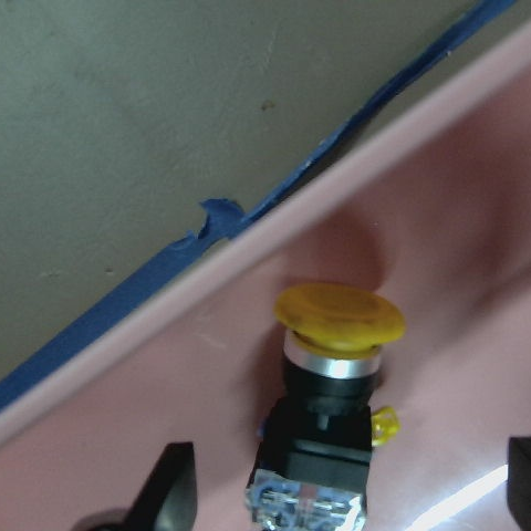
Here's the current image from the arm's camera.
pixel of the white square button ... not visible
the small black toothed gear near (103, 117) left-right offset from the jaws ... not in this picture
fingertip-to-button near (328, 387) lateral offset ... left by 0.7 centimetres
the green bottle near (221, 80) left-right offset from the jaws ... green bottle not visible
